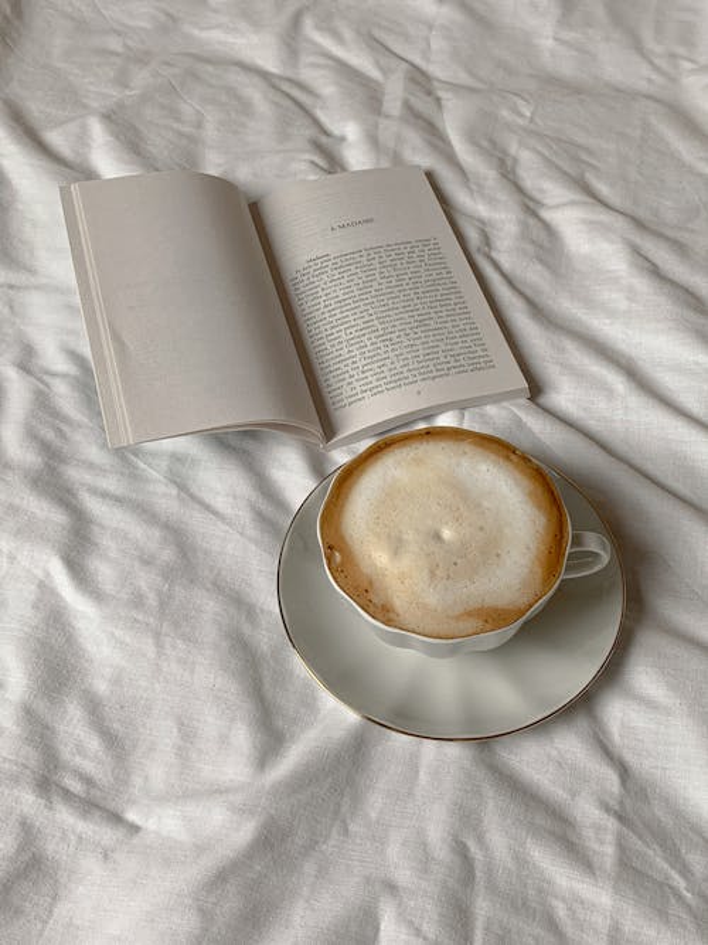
In camera coordinates, the cup of cappuccino @ (x=450, y=540) has a depth of 584 millimetres.
Between the white ceramic cup @ (x=575, y=566) and the book page @ (x=383, y=301), the one closer to the camera is the white ceramic cup.
The distance from the camera to the open book comes out to 741 millimetres.
The direct distance between the white ceramic cup @ (x=575, y=566) and the open book @ (x=278, y=308) works out to 226 millimetres.
The white saucer sits 593 millimetres from the camera.
From the look of it, point (x=538, y=410) is 706 millimetres from the camera.
From where the picture was taken, point (x=625, y=94) is about 886 millimetres away.
